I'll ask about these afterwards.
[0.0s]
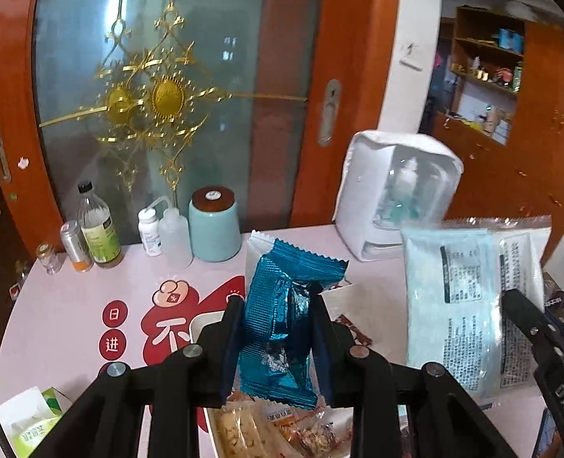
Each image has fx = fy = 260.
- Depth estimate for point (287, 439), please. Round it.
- 10 inches
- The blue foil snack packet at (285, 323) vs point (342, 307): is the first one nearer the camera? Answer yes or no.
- yes
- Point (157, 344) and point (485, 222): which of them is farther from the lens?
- point (157, 344)
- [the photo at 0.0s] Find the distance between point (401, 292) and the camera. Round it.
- 21 inches
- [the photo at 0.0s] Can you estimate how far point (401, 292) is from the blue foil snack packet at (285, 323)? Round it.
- 20 inches
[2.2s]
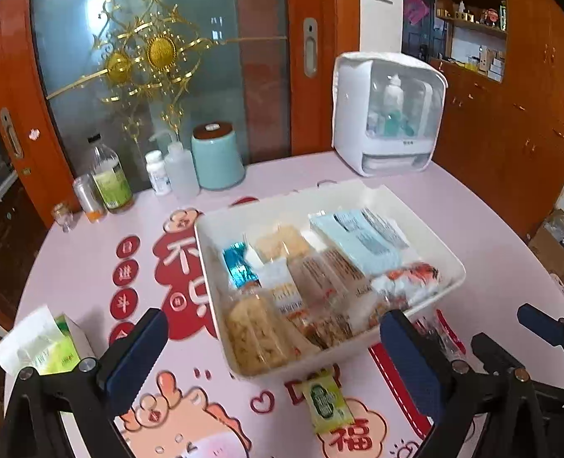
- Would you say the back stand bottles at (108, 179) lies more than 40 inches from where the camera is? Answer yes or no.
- no
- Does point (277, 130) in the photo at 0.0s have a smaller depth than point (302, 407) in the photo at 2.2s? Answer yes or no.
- no
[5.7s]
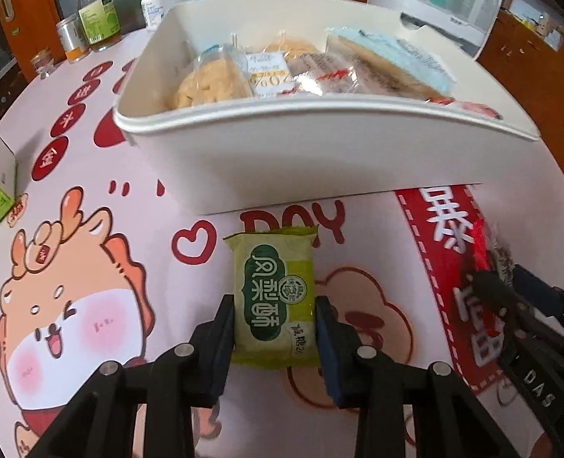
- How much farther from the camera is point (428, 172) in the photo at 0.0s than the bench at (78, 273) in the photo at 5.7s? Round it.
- 15 inches
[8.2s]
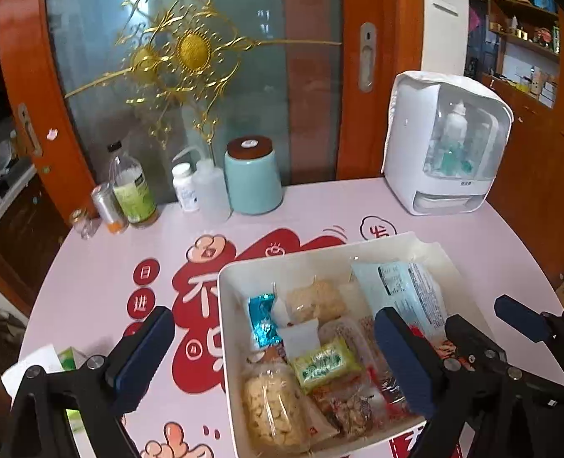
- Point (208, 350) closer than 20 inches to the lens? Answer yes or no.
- yes
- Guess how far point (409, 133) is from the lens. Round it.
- 16 inches
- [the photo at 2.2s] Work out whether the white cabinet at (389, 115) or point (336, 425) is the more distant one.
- the white cabinet at (389, 115)
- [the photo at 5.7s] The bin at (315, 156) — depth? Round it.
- 5 inches
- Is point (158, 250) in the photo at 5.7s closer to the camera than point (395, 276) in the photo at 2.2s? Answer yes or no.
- yes
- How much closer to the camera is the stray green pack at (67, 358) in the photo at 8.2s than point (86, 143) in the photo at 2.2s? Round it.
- 10 inches
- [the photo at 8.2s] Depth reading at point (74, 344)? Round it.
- 12 inches
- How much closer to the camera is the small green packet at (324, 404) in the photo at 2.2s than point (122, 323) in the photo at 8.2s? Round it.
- 4 inches
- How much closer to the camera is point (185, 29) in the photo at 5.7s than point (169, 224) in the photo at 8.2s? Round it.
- 12 inches
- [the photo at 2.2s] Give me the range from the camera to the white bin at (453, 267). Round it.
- 11 inches
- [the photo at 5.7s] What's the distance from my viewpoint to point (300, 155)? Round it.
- 5 inches
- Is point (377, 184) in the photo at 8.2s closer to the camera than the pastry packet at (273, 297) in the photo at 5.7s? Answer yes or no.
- no
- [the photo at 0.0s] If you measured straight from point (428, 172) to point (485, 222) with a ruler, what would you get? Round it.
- 17 inches
